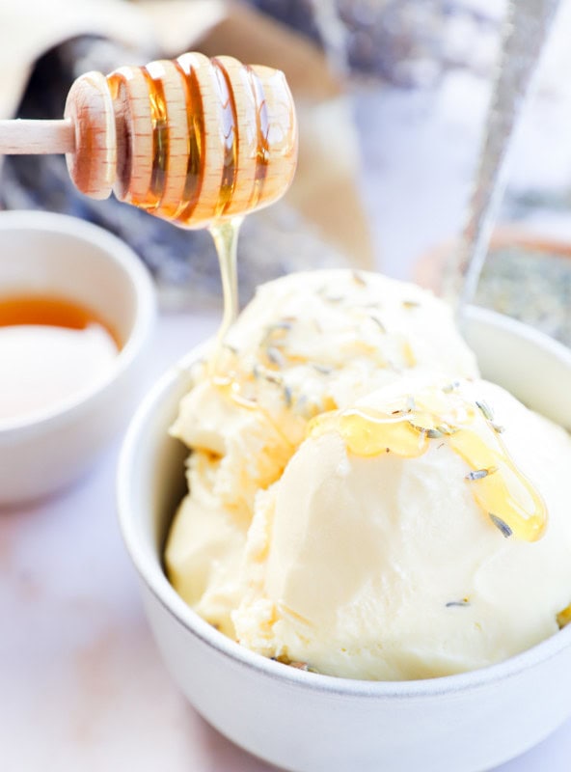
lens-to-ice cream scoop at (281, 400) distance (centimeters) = 29
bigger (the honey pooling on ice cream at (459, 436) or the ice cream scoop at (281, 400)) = ice cream scoop
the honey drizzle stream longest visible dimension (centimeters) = 3
